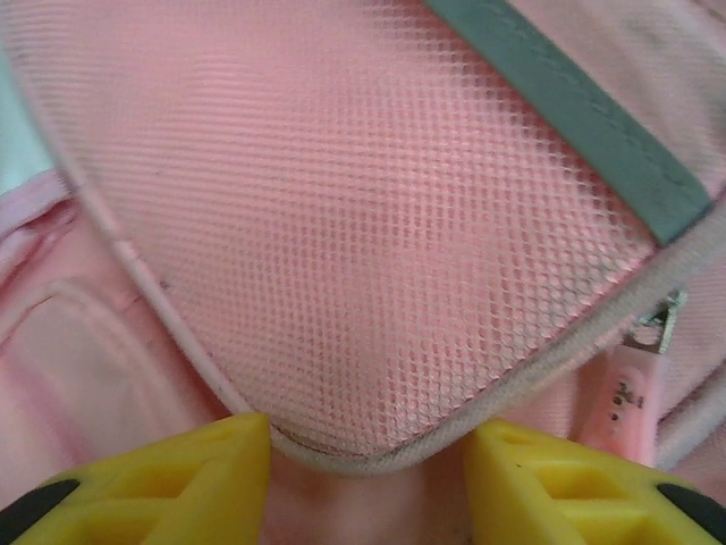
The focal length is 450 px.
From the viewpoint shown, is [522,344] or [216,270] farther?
[216,270]

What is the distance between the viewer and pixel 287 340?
0.318ft

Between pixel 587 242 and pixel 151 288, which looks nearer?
pixel 587 242

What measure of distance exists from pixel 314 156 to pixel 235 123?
0.074 ft

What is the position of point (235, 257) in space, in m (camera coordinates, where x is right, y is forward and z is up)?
(-0.028, 0.102, 0.004)

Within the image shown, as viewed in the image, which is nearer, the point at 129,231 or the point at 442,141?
the point at 442,141

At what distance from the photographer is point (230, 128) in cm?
10.4

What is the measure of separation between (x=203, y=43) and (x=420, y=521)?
127 mm

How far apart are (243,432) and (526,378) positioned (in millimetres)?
52

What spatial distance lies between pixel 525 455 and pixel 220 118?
0.095m

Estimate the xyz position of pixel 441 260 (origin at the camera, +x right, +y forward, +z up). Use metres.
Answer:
(0.016, 0.089, 0.003)

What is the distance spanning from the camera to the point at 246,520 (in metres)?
0.076

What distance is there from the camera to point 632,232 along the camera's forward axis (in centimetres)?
7.8

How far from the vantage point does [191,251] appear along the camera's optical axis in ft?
0.346

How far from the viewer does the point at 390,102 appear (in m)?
0.095

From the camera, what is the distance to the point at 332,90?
0.327 feet

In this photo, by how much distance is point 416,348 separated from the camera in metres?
0.087
